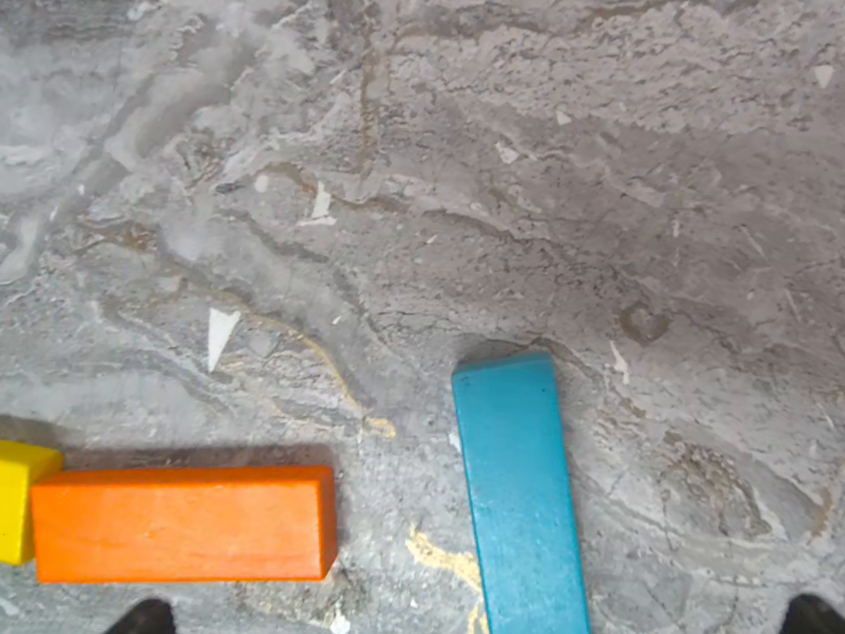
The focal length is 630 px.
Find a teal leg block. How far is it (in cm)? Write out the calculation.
Pixel: (529, 525)
Opposite edges: (474, 534), (576, 519)
Apparent span = √((576 - 474)² + (534 - 519)²) = 103 px
True span ≈ 2.9 cm
Depth = focal length · true span / apparent span = 630 · 2.9 / 103 = 17.7 cm
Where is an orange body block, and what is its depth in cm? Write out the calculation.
Pixel: (182, 525)
Opposite edges: (33, 526), (337, 523)
Apparent span = √((337 - 33)² + (526 - 523)²) = 304 px
True span ≈ 9.2 cm
Depth = focal length · true span / apparent span = 630 · 9.2 / 304 = 19.1 cm
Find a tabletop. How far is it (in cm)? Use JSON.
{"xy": [787, 112], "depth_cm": 18.7}
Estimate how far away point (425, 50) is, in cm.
19.2
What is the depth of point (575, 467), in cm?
19.4
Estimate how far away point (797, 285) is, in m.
0.188
